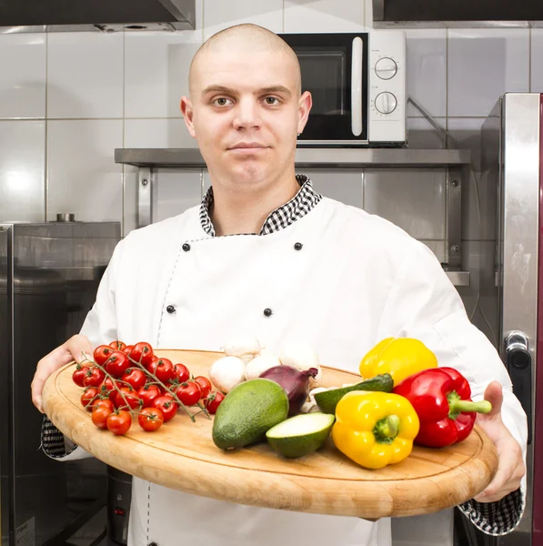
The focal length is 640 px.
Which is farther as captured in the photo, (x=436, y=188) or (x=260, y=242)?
(x=436, y=188)

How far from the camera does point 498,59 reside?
2279 millimetres

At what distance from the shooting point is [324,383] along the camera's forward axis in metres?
0.96

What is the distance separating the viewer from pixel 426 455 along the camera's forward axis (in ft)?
2.26

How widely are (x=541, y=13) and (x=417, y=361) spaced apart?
1678mm

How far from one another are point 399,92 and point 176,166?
839mm

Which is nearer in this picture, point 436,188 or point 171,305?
point 171,305

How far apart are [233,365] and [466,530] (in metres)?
1.36

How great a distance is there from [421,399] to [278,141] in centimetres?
62

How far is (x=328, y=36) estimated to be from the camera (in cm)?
204

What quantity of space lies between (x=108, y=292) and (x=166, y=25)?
4.32ft

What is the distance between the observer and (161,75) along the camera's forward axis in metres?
2.39

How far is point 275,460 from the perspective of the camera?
2.20 ft

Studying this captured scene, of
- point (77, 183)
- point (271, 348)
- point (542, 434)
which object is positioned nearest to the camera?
point (271, 348)

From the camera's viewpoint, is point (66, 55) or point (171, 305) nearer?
point (171, 305)

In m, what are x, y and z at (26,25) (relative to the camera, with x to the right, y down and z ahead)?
(-0.83, -0.84, 2.18)

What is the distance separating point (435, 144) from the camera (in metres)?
2.30

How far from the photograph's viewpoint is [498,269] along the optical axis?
5.72ft

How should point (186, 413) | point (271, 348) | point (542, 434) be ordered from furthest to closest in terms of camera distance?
point (542, 434)
point (271, 348)
point (186, 413)

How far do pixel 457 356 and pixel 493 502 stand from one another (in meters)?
0.23

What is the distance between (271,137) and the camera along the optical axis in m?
1.17

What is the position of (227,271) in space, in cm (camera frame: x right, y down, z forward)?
(-8, 0, 124)

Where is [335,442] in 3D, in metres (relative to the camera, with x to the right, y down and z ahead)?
(0.07, 0.18, 0.70)
